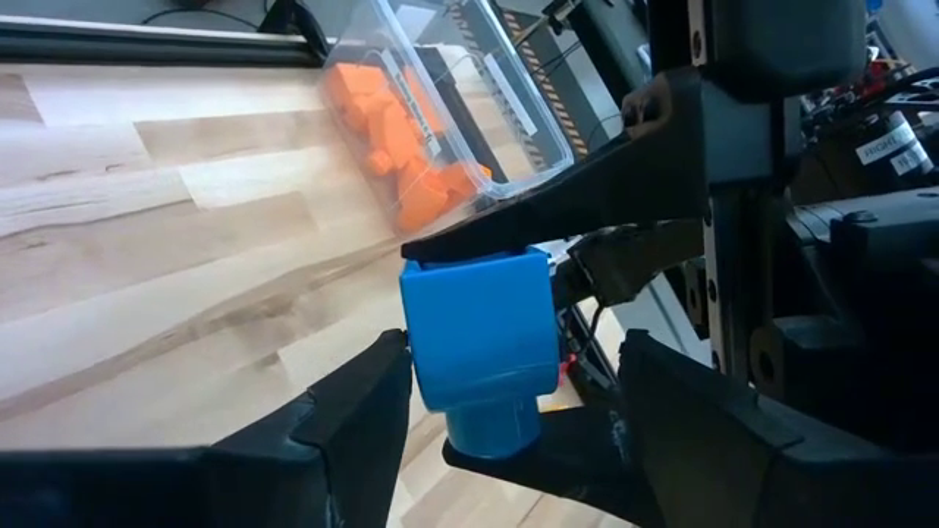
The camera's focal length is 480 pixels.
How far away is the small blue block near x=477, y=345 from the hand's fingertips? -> I estimate 0.9 cm.
